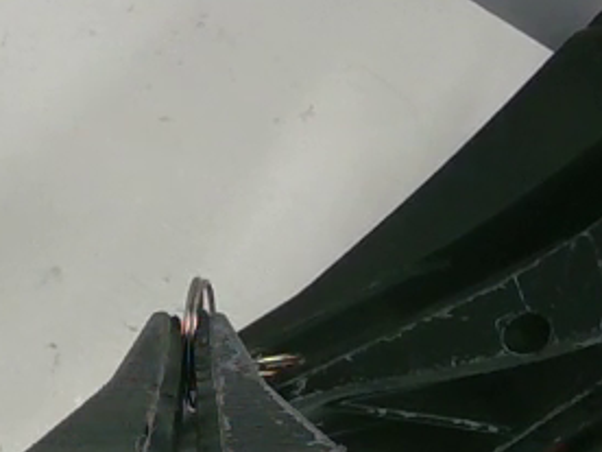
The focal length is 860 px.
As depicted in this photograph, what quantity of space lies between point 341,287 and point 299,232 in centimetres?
33.2

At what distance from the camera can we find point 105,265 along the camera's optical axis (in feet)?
1.477

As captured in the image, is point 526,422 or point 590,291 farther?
point 526,422

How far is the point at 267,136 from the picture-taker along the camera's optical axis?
0.539 m

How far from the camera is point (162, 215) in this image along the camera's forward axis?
1.574 feet

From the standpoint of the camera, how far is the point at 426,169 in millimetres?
579

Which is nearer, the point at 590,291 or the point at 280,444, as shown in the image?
the point at 280,444

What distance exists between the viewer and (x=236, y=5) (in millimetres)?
589

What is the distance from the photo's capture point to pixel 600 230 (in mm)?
165

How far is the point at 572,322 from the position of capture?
16.6cm

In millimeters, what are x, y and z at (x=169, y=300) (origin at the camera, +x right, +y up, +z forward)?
(-71, -40, 455)

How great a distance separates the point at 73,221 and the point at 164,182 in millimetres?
62

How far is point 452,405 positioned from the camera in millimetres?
202

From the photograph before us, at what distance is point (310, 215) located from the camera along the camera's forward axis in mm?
521

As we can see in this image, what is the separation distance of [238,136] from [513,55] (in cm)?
25.9

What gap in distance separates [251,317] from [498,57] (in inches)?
12.54

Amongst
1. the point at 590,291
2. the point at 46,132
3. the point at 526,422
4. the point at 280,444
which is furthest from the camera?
the point at 46,132

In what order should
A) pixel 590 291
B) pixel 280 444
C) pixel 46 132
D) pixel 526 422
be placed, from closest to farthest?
pixel 280 444, pixel 590 291, pixel 526 422, pixel 46 132

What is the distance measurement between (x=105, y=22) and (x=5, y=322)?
21.7 cm

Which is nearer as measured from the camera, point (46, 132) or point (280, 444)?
point (280, 444)

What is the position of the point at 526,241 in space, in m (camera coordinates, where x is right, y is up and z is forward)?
(0.044, -0.003, 0.175)

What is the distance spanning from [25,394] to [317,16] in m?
0.347

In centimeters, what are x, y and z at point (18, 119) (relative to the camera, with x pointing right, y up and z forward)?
(-16.2, 6.1, 47.4)
